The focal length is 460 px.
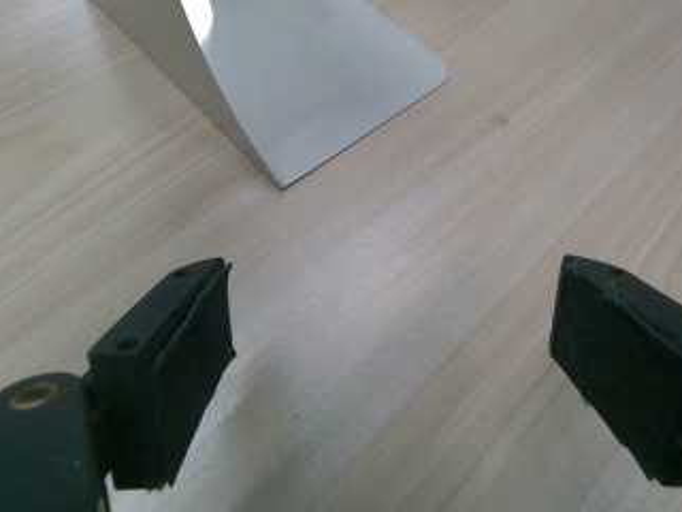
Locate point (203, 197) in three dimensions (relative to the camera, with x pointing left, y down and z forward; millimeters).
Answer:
(44, -19, 148)

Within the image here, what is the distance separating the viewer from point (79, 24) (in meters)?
0.18

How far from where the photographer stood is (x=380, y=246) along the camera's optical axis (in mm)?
142

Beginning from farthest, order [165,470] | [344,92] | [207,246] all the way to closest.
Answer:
1. [344,92]
2. [207,246]
3. [165,470]

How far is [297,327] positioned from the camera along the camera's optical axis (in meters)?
0.13

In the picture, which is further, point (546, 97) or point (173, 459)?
point (546, 97)

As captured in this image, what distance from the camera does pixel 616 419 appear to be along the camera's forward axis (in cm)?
7.6

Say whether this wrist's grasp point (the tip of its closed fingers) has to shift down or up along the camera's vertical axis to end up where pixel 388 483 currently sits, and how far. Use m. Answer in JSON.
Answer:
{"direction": "down", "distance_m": 0.048}

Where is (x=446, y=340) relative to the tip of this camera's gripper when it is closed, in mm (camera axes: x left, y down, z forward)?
(-18, 16, 15)

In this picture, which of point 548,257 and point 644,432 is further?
point 548,257

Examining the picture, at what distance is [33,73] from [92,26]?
3.1 centimetres

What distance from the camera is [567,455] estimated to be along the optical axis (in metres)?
0.12

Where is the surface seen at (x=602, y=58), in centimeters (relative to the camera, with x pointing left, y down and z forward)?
(-10.5, -7.9, 18.3)

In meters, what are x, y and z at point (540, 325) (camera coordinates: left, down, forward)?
(-0.057, 0.020, 0.131)

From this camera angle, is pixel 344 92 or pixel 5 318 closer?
pixel 5 318

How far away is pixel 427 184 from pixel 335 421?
80 mm

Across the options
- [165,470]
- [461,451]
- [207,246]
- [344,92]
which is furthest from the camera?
[344,92]

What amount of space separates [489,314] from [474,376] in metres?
0.02

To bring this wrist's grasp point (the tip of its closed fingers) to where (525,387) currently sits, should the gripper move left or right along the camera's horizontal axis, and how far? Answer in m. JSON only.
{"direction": "right", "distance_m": 0.038}

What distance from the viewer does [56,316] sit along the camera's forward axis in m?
0.13

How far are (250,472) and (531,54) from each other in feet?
0.59

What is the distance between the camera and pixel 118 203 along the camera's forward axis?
0.15 metres

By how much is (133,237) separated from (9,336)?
0.04 metres

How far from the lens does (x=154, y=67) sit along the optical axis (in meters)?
0.17

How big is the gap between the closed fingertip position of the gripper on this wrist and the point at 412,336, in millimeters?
23

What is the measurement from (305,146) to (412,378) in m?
0.08

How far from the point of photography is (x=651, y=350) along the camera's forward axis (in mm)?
67
